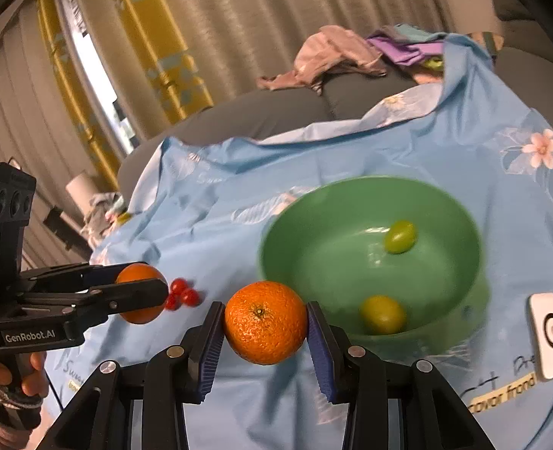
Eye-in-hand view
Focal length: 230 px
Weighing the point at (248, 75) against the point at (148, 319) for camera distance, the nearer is the point at (148, 319).
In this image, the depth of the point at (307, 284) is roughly ten inches.
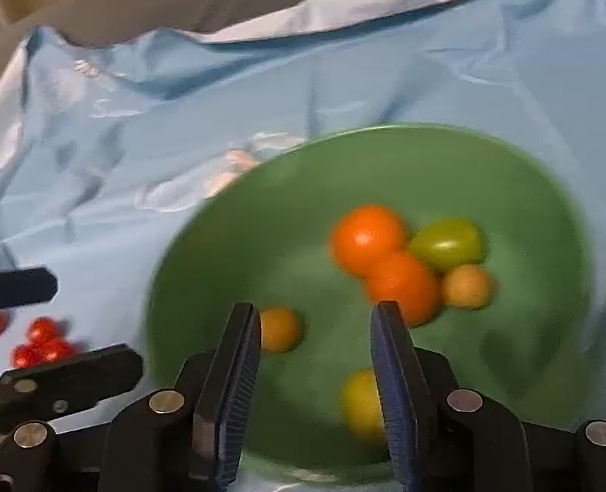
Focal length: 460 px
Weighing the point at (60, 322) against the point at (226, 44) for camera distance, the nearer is the point at (60, 322).
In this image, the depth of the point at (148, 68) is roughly twenty-two inches.
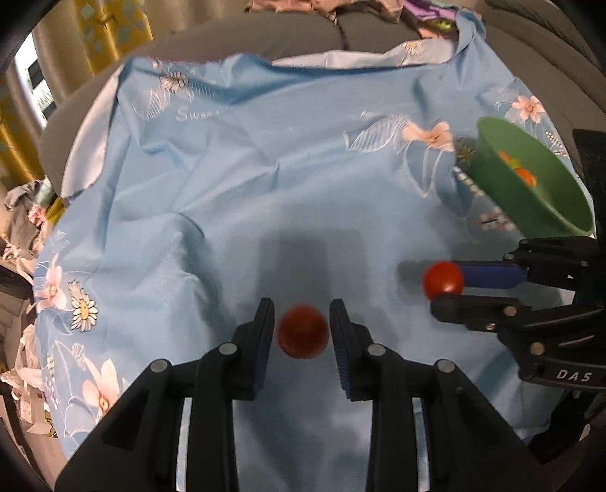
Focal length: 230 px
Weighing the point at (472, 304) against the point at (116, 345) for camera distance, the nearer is the point at (472, 304).
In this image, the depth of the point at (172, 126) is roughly thirteen inches.
